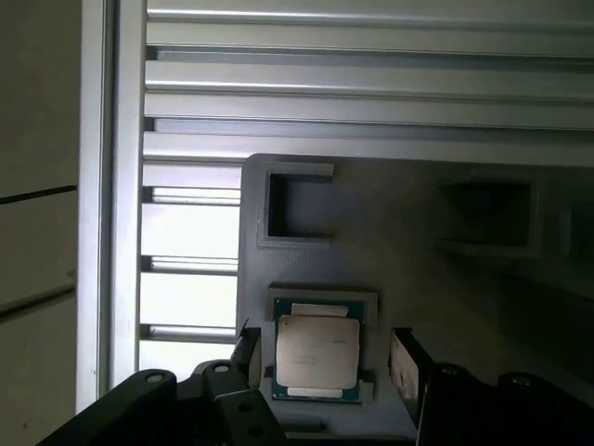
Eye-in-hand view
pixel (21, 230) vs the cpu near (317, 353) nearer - the cpu near (317, 353)
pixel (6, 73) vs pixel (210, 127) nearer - pixel (210, 127)
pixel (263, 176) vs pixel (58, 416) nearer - pixel (263, 176)
